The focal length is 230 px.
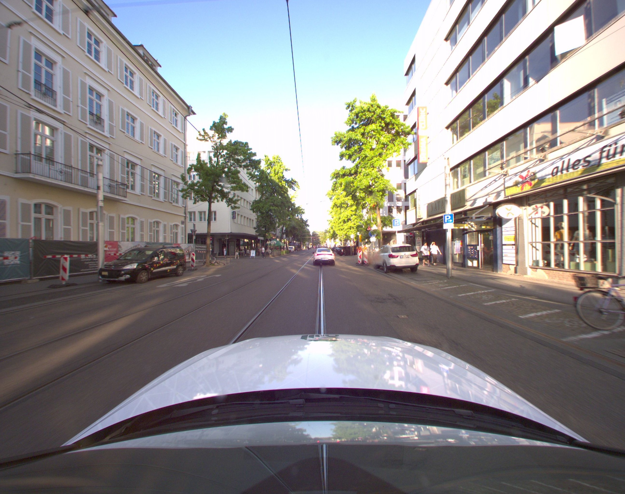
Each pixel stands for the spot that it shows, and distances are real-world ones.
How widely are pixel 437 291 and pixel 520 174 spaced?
7031 mm

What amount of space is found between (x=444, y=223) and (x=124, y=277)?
48.7 ft

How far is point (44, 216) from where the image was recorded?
12047 mm

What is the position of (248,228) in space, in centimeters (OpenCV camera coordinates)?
(-1311, -332, 4477)

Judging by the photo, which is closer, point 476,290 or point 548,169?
point 476,290

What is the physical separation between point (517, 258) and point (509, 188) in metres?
3.34

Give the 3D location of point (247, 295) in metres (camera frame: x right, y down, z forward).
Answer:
(-2.20, 1.57, 7.45)

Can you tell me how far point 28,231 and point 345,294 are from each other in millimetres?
15302

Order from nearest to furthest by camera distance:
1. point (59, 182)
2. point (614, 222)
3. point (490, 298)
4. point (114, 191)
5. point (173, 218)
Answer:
point (490, 298) < point (614, 222) < point (59, 182) < point (114, 191) < point (173, 218)

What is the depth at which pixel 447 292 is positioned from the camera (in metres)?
7.89

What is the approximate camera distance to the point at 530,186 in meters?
9.82

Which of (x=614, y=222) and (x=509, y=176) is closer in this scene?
(x=614, y=222)

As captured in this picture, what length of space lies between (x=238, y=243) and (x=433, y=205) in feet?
112

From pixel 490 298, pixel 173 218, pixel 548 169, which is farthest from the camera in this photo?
pixel 173 218

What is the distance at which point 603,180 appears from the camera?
331 inches

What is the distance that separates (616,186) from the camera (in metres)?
7.39

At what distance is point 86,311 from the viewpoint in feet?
19.6

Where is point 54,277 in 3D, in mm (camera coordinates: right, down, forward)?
(-13601, 1642, 12101)

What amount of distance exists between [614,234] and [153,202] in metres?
26.4

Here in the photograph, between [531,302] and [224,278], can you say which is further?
[224,278]

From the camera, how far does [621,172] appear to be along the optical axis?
23.8ft

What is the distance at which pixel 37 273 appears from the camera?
35.6 feet

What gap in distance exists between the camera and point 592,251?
9.73 m
